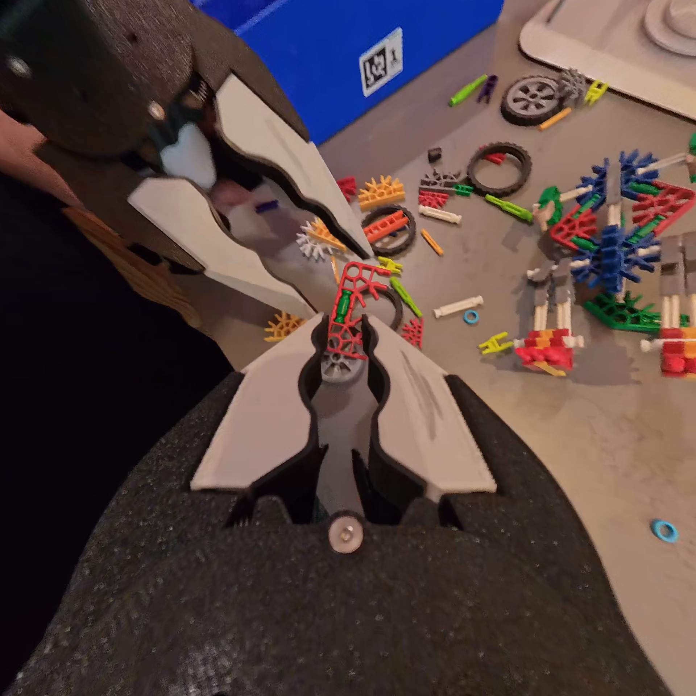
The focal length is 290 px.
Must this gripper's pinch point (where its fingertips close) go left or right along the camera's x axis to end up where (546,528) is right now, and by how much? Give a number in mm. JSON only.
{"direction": "right", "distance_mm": 38}

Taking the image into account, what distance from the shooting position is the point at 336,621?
1.65 inches

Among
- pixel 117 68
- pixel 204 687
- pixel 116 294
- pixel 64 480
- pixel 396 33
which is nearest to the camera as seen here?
pixel 204 687

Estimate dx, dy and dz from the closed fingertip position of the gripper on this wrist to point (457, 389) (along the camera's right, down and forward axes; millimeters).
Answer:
(33, 28, -63)

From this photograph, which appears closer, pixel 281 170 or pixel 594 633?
pixel 594 633

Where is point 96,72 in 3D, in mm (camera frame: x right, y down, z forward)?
(-97, -106, 113)

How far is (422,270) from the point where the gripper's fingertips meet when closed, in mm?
100

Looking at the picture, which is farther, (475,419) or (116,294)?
(116,294)

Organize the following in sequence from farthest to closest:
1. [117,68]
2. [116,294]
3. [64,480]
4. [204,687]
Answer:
[116,294], [64,480], [117,68], [204,687]

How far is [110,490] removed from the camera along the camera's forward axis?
156 mm

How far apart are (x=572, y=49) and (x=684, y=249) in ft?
0.74

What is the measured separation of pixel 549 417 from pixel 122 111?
26.2 cm

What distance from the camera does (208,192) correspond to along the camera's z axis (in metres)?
0.17

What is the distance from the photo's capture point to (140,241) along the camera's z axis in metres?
0.13

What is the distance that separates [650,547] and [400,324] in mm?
181

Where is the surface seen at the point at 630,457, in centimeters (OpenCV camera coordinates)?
(15.9, 6.2, 16.5)

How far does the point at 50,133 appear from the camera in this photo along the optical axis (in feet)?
0.37

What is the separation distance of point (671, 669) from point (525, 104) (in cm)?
36.4

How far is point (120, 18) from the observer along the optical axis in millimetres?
112

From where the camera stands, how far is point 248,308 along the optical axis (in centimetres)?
24.7

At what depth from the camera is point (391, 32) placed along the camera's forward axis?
227mm

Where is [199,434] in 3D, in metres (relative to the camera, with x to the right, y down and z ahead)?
(-0.038, 0.022, 0.074)

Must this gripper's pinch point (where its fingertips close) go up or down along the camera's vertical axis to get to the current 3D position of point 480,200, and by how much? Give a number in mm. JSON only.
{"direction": "up", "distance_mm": 100}

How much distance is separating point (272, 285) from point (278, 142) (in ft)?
0.22

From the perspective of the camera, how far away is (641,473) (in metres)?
0.16

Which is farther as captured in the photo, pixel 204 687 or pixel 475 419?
pixel 475 419

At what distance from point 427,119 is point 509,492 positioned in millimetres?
307
